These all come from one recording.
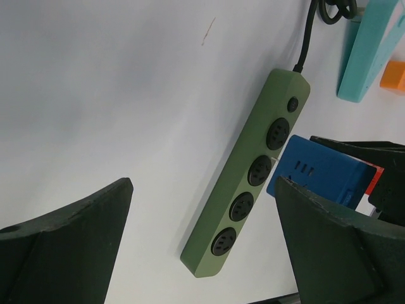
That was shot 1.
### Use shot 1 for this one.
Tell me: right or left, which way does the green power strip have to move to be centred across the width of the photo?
Left

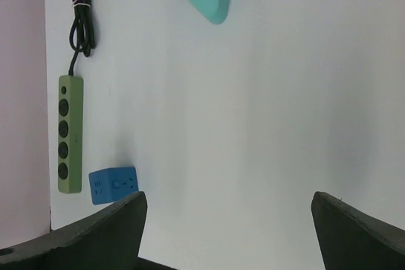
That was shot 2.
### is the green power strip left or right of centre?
Left

